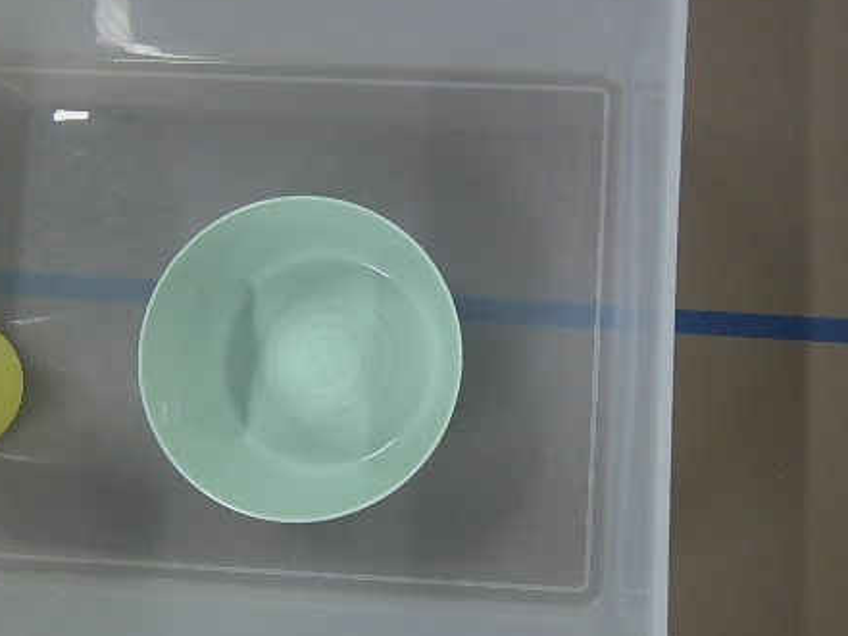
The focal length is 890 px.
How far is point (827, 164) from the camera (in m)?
0.371
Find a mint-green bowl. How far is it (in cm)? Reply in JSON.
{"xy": [300, 344], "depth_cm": 37.3}
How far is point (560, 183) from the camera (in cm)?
37.4
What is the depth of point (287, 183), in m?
0.380
